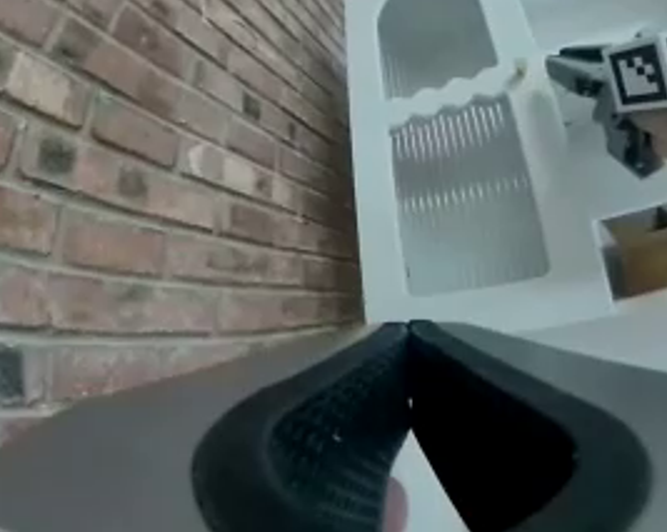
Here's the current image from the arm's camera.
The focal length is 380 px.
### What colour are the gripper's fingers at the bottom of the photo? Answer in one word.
Black

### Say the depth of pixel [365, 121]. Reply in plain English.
It's roughly 529 millimetres from the lens.

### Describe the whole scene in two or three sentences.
A brick wall fills the left side, and a white surface with ribbed recessed panels stands beside it. On the right there is a dark device carrying a square black-and-white marker, with a brown box-like opening below it. The fingers of a gripper reach in from the bottom of the view.

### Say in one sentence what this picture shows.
A gripper with its two fingers together points towards a white surface with ribbed recessed panels, next to a brick wall.

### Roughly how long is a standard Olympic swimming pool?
An Olympic swimming pool is 50 metres long.

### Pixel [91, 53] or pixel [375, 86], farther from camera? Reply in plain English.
I think pixel [375, 86].

